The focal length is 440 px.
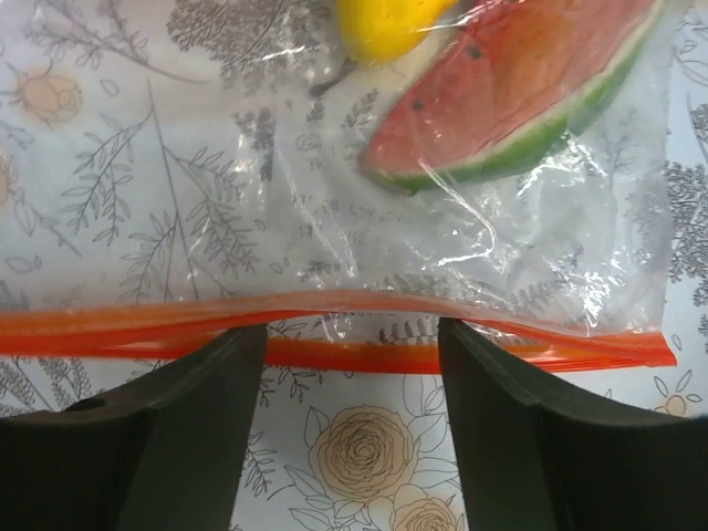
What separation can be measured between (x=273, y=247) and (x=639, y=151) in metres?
0.153

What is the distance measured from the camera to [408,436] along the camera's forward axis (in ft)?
0.561

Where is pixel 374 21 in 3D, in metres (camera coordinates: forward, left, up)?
(0.150, -0.007, 0.086)

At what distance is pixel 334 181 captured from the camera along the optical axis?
6.42 inches

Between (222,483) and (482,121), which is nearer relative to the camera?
(222,483)

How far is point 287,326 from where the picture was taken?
162mm

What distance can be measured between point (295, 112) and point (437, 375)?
114mm

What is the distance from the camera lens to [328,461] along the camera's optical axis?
168 mm

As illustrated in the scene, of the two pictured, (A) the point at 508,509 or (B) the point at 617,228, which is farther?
(B) the point at 617,228

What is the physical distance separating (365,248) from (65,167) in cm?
11.1

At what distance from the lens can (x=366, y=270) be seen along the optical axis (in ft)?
0.545

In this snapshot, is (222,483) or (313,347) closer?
(222,483)

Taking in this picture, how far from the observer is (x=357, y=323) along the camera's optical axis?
0.544ft

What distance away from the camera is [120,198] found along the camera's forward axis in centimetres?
15.5

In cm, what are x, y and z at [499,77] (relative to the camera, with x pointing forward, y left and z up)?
(16.8, -5.7, 7.5)

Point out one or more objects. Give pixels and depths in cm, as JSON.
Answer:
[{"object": "light fake food", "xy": [520, 90], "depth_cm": 16.9}, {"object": "desk", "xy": [354, 466], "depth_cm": 16.9}, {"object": "zip-top bag", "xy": [333, 245], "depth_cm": 16.4}]

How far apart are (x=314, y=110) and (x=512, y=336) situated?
0.116 m

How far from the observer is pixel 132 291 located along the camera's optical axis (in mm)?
157
